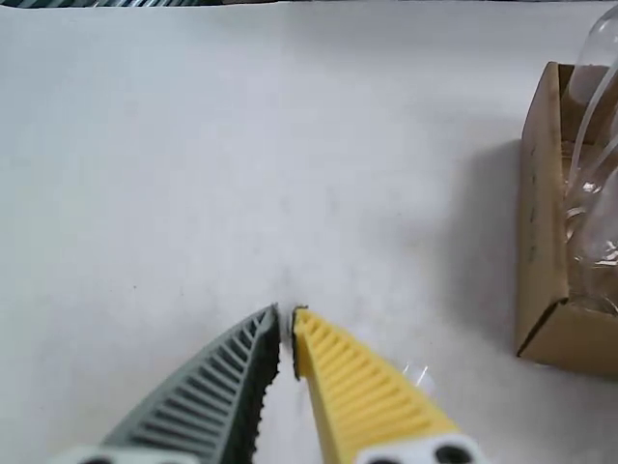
the spot at pixel (12,212) observed depth = 0.310 m
the spot at pixel (103,184) z-depth = 0.321 m
distance from the spot at pixel (201,58) to the spot at pixel (434,62) = 0.210 m
the spot at pixel (508,378) / the spot at pixel (12,212) distance = 0.335 m
depth of the spot at pixel (434,62) = 0.377 m
depth to the spot at pixel (61,69) = 0.415 m
camera-nearest of the spot at pixel (508,378) and the spot at pixel (201,58) = The spot at pixel (508,378)
